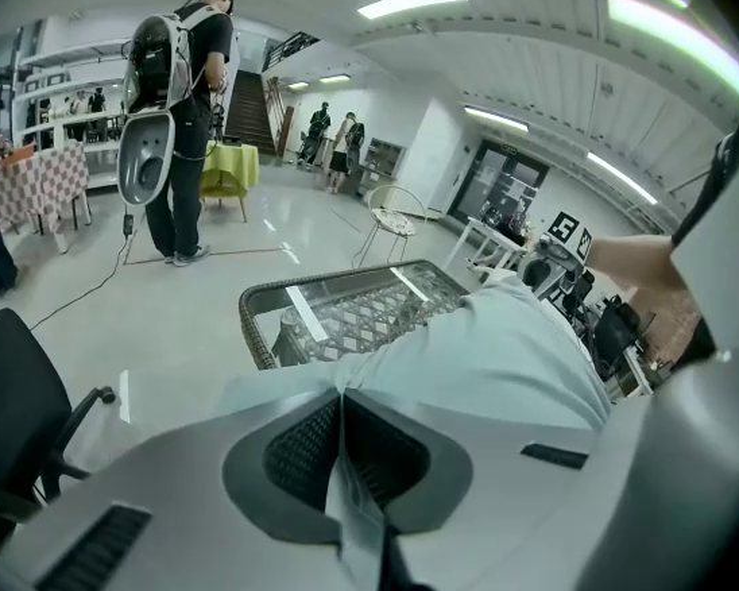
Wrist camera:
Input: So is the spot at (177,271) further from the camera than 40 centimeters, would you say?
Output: Yep.
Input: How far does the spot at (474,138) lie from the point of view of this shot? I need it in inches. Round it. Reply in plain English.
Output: The camera sees the spot at (474,138) at a depth of 161 inches.
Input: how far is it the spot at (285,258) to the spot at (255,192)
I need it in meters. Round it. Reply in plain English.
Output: distance from the spot at (285,258) to the spot at (255,192) is roughly 1.77 meters
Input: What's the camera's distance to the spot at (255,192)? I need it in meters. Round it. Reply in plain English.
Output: In this image, the depth of the spot at (255,192) is roughly 2.43 meters.
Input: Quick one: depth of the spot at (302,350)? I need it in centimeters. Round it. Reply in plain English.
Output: Relative to the camera, the spot at (302,350) sits at a depth of 27 centimeters.
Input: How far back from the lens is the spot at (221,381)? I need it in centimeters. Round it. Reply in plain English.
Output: Relative to the camera, the spot at (221,381) sits at a depth of 70 centimeters.
